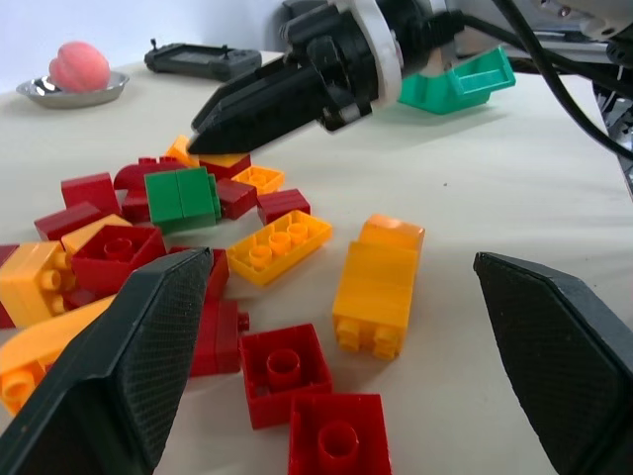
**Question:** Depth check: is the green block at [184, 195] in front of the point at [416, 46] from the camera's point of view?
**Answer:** no

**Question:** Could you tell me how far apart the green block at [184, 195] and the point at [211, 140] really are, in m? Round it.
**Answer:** 0.06 m

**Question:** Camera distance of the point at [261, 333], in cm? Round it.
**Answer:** 17 cm

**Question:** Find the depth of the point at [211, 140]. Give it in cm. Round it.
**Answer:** 20 cm

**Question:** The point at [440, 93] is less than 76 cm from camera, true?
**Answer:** yes

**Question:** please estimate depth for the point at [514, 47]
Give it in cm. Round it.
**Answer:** 19 cm

